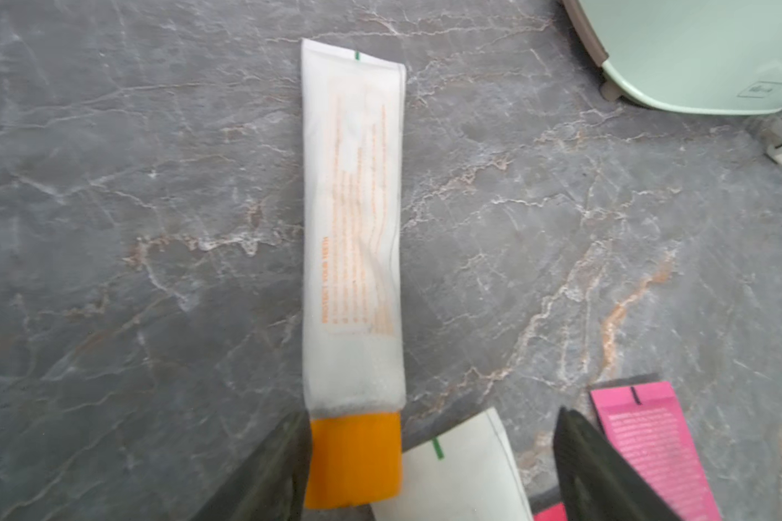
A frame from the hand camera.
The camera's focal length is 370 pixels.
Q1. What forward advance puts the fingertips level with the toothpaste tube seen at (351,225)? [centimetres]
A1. 5.3

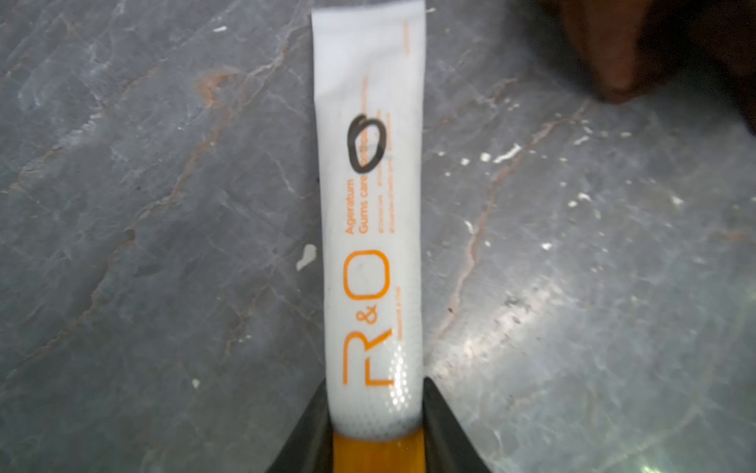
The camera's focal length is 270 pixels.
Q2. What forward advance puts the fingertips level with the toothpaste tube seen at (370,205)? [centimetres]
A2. 1.9

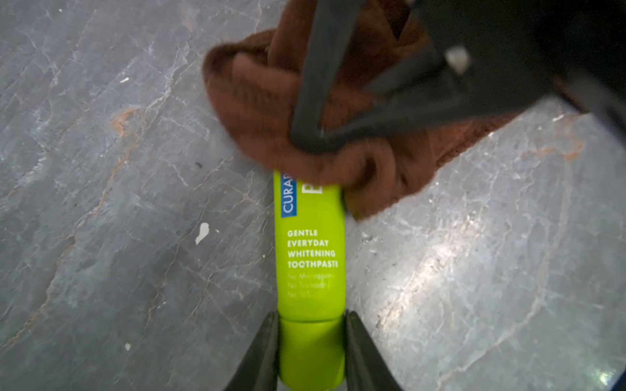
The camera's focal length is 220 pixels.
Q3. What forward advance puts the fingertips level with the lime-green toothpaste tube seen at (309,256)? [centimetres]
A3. 0.7

